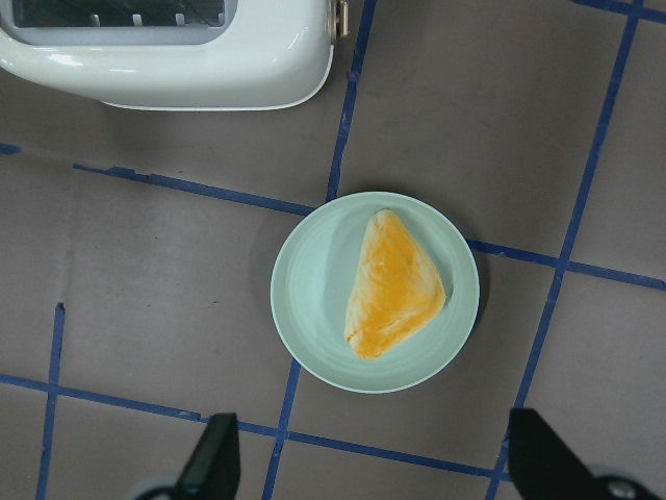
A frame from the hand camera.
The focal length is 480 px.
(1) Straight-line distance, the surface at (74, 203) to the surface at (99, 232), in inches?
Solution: 1.4 inches
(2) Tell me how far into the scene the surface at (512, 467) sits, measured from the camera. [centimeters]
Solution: 14.5 centimeters
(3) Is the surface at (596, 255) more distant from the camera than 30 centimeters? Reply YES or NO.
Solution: YES
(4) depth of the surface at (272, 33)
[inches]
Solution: 11.1 inches
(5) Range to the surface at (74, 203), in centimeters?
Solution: 46.3 centimeters
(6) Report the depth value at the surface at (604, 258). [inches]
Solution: 18.5 inches
